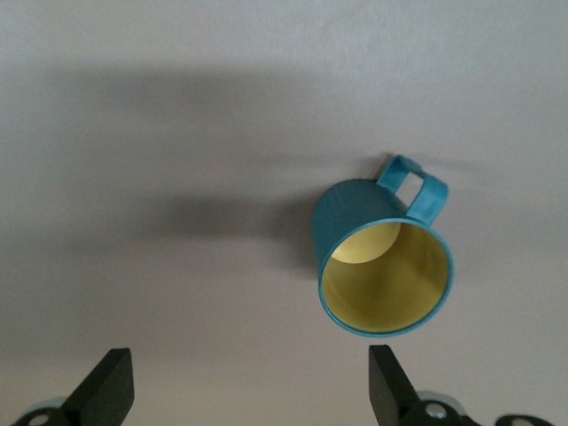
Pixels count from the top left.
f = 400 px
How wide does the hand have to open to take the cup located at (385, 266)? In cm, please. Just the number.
7.8
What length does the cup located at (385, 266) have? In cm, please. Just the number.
11.4
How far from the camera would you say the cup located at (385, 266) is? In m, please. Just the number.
0.319
